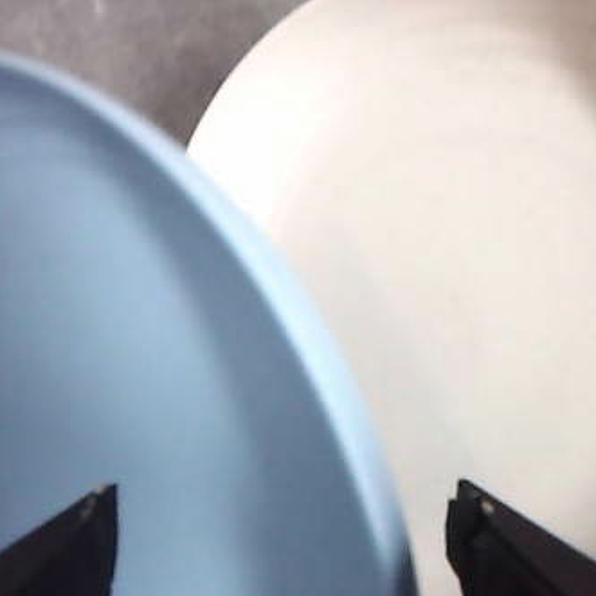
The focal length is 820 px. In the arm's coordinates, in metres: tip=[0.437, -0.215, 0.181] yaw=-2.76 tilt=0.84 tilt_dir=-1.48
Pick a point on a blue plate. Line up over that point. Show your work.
Blue plate: at (26, 308)
Going straight down, the gripper lands at: (237, 548)
Gap right in the image: about -0.046 m
Gap up in the image: about 0.057 m
Image right, in the arm's axes = (cos(yaw), sin(yaw)) = (cos(-2.76), sin(-2.76)) = (-0.928, -0.372)
Image up, in the arm's axes = (-sin(yaw), cos(yaw)) = (0.372, -0.928)
Move = gap right * image right + gap up * image up = -0.046 * (-0.928, -0.372) + 0.057 * (0.372, -0.928) = (0.064, -0.036) m
Goal = tip + move = (0.437, -0.215) + (0.064, -0.036) = (0.501, -0.251) m
Distance to move = sqrt(0.064^2 + (-0.036)^2) = 0.073 m
Lined up to begin with (within 0.02 m)? 0.073 >= 0.02, so no
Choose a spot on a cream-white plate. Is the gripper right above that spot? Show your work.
Cream-white plate: at (557, 222)
Going straight down, the gripper lands at: (237, 548)
Gap right in the image: about 0.088 m
Gap up in the image: about 0.092 m
Image right, in the arm's axes = (cos(yaw), sin(yaw)) = (cos(-2.76), sin(-2.76)) = (-0.928, -0.372)
Image up, in the arm's axes = (-sin(yaw), cos(yaw)) = (0.372, -0.928)
Move = gap right * image right + gap up * image up = 0.088 * (-0.928, -0.372) + 0.092 * (0.372, -0.928) = (-0.047, -0.118) m
Goal = tip + move = (0.437, -0.215) + (-0.047, -0.118) = (0.390, -0.333) m
Distance to move = sqrt((-0.047)^2 + (-0.118)^2) = 0.127 m
Lined up (within 0.02 m)? 0.127 >= 0.02, so no
